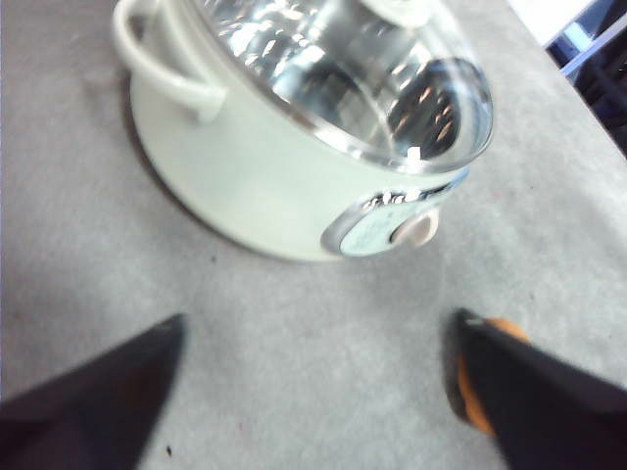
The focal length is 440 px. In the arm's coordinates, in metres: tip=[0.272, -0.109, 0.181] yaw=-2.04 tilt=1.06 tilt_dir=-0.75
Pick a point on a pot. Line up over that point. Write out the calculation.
Pot: at (264, 176)
Spot straight below the gripper: (188, 440)
Offset right in the image: about -0.001 m
Offset up in the image: about 0.122 m
Image right, in the arm's axes = (cos(yaw), sin(yaw)) = (cos(-2.04), sin(-2.04)) = (-0.452, -0.892)
Image up, in the arm's axes = (-sin(yaw), cos(yaw)) = (0.892, -0.452)
Move = offset right * image right + offset up * image up = -0.001 * (-0.452, -0.892) + 0.122 * (0.892, -0.452) = (0.109, -0.054) m
New position = tip + move = (0.272, -0.109) + (0.109, -0.054) = (0.381, -0.163) m
Length of the move = sqrt(0.109^2 + (-0.054)^2) = 0.122 m
Lined up to begin with (within 0.02 m)? 0.122 >= 0.02, so no
